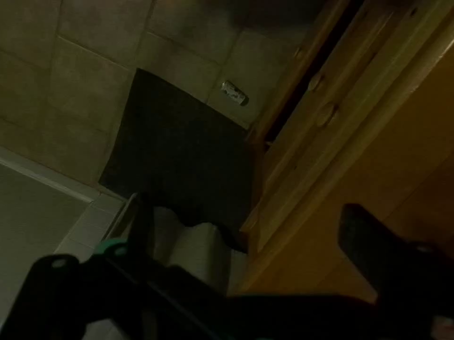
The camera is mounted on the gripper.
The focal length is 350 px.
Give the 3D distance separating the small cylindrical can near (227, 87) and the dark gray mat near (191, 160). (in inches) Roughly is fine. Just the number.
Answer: 13
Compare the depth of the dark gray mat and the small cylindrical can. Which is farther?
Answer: dark gray mat
